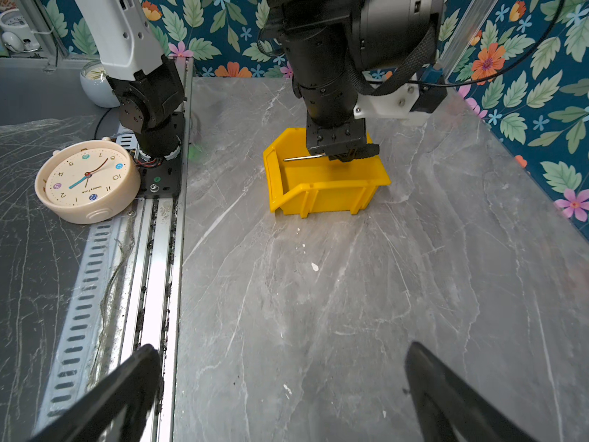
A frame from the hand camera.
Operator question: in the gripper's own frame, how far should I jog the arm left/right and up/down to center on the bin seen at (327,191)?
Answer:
Move the gripper 7.7 cm right and 4.7 cm down.
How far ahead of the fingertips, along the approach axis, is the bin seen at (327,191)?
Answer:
26.7 cm from the fingertips.
